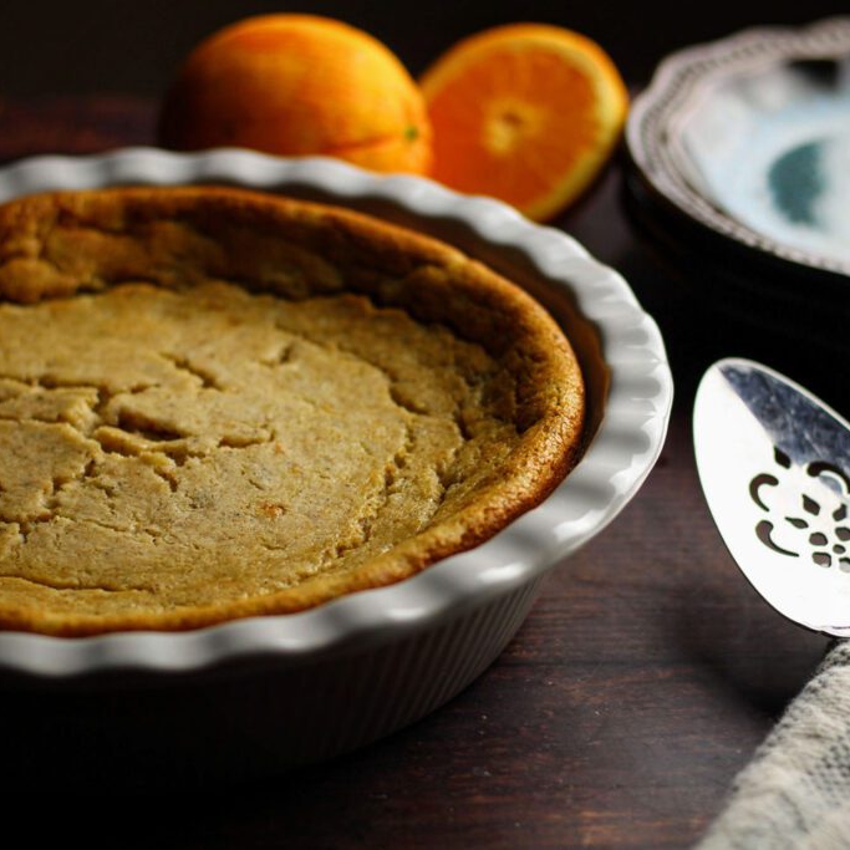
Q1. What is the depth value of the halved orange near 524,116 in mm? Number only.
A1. 646

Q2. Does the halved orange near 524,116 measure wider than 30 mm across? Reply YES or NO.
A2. YES

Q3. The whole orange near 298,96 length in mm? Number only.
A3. 77

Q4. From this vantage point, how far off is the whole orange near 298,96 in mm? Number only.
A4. 605

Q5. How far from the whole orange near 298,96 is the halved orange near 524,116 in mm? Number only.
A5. 80

